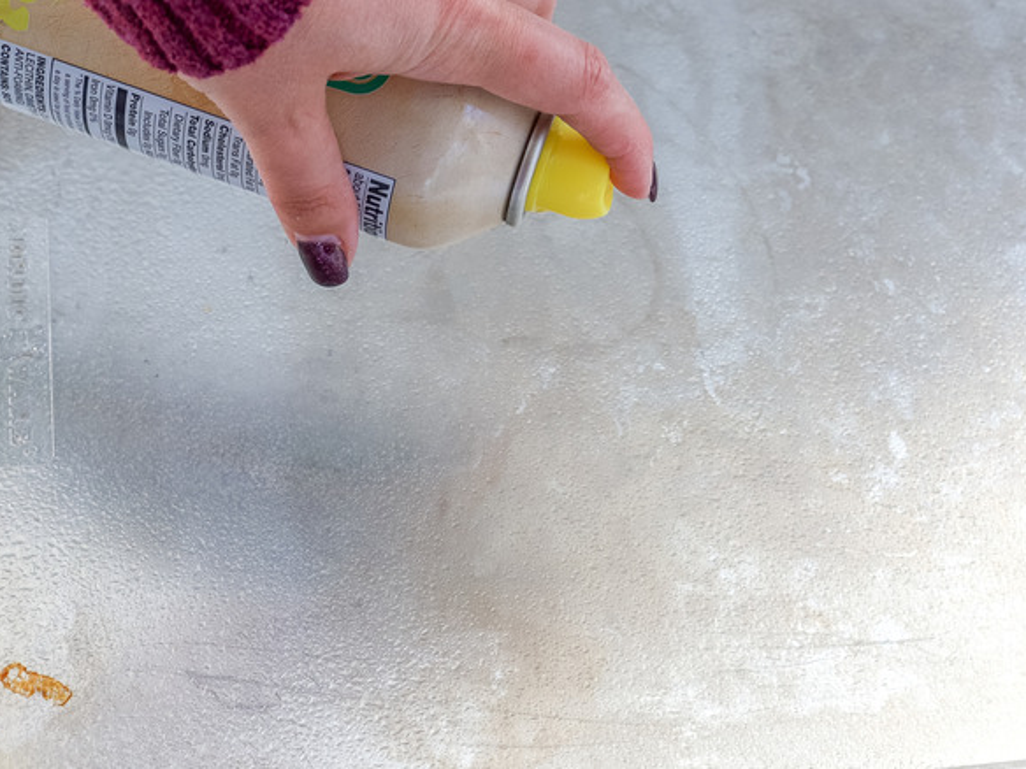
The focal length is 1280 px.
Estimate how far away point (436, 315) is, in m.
0.483
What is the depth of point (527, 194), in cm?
38.3
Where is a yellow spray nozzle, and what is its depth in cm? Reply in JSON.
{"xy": [570, 176], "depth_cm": 38.3}
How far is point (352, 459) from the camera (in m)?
0.462
